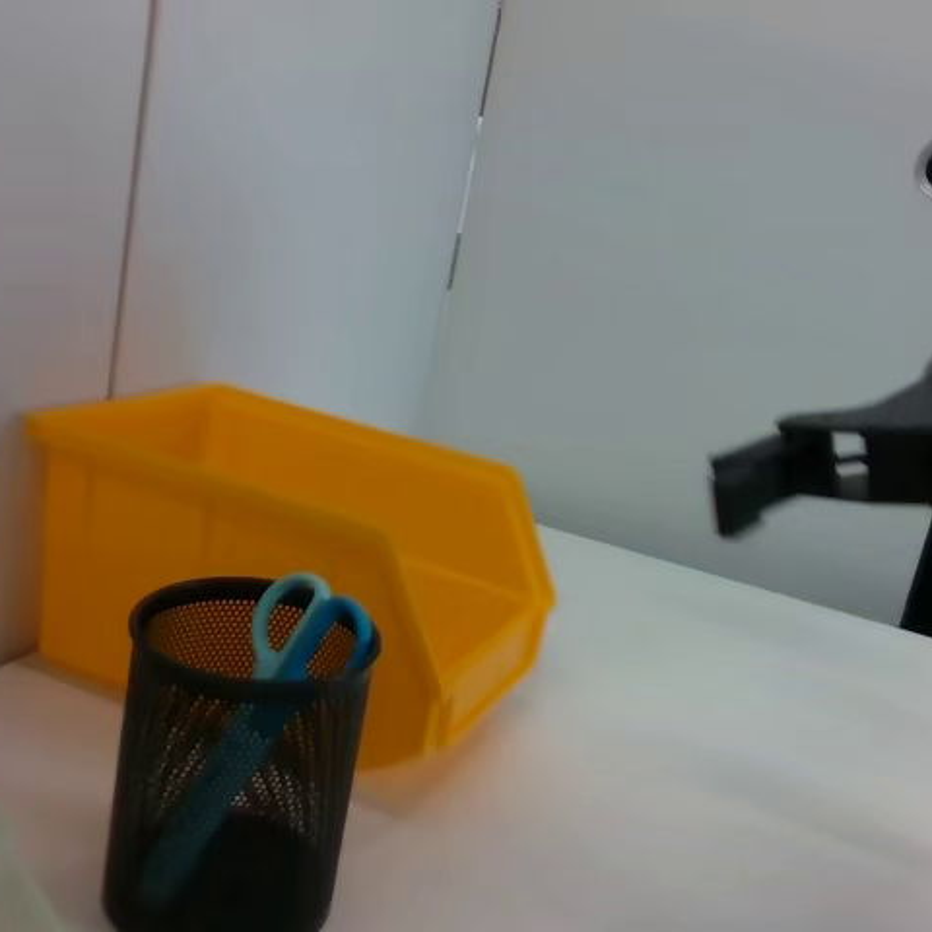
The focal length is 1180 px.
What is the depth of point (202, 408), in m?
0.631
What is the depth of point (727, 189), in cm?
86.2
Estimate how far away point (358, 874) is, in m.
0.448
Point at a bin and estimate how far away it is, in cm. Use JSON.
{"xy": [329, 544], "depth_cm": 47.8}
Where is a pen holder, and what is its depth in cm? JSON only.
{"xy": [237, 775], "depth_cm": 37.0}
